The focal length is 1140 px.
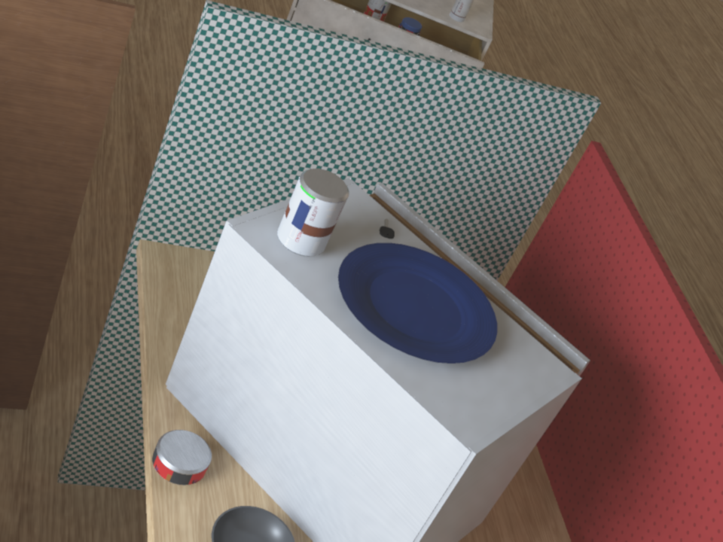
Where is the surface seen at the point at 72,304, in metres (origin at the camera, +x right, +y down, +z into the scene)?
(-0.747, 0.087, 2.945)

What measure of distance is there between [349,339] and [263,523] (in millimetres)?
340

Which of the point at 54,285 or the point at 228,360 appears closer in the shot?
the point at 228,360

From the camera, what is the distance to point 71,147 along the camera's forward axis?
85.41 inches

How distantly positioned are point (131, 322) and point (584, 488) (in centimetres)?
91.9

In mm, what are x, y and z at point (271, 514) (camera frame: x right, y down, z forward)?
(-133, 361, 1685)

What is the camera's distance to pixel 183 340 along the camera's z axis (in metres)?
1.785

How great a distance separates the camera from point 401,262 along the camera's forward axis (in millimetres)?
1704

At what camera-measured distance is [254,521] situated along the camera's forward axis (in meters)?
1.685

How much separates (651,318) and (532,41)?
11.859ft

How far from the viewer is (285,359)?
5.377ft

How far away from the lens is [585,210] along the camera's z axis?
212.6 cm

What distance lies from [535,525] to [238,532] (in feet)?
1.740

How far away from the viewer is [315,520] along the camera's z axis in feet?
5.573

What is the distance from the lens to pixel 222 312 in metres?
1.699

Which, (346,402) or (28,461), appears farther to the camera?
(28,461)

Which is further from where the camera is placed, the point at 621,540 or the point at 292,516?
the point at 621,540
